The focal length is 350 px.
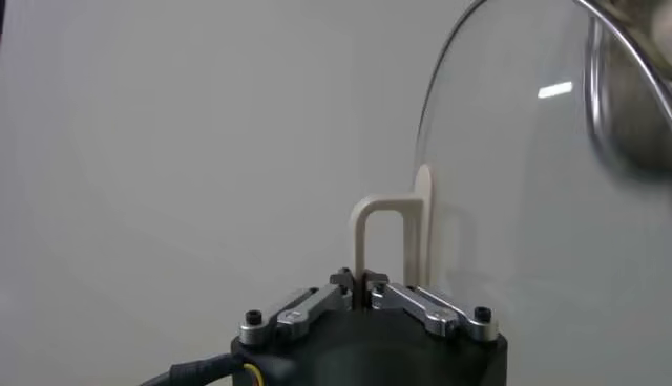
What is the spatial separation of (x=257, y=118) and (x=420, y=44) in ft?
0.997

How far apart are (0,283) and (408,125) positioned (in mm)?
970

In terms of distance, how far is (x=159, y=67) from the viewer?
0.676m

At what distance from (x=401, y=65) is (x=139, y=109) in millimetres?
520

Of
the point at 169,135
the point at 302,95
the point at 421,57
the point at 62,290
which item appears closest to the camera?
the point at 421,57

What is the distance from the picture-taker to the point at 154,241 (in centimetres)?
67.7

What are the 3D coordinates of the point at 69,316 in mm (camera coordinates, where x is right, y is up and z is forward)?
(-580, -258, 734)

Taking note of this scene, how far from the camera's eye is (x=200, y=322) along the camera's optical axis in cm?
64.2

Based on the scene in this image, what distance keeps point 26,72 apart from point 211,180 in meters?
0.531

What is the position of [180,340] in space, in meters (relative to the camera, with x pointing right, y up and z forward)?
(-0.303, -0.274, 0.652)

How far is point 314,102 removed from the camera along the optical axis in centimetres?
59.5

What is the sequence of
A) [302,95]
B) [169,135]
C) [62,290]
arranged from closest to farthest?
1. [302,95]
2. [169,135]
3. [62,290]

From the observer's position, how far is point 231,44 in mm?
637

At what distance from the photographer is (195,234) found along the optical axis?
2.141 ft

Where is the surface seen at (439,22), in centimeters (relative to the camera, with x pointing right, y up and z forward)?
(16.1, 27.9, 55.0)

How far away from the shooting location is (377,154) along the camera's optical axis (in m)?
0.567

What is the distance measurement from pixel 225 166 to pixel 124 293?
1.118 ft

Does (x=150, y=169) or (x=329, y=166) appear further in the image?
(x=150, y=169)

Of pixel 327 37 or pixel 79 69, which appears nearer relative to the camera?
pixel 327 37

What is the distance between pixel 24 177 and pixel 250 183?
0.561 meters

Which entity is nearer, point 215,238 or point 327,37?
point 327,37

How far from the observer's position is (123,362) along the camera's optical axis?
693 mm

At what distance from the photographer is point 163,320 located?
663mm
